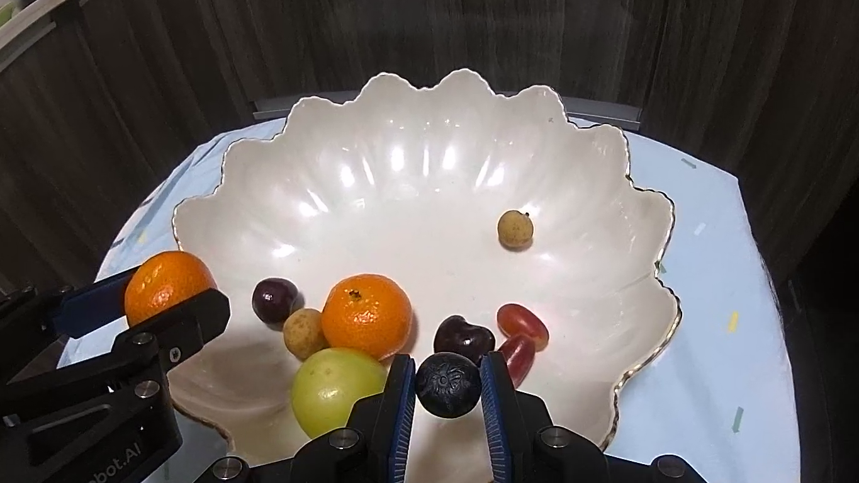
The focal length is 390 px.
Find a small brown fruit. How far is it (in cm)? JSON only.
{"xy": [303, 332], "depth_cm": 19.4}
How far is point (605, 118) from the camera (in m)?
0.458
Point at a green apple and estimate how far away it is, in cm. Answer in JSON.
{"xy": [335, 390], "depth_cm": 14.9}
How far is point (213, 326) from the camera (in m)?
0.128
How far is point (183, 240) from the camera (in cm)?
20.0
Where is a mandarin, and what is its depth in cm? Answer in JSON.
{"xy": [366, 315], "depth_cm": 18.3}
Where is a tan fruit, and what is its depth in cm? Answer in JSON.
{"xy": [515, 228], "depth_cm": 23.3}
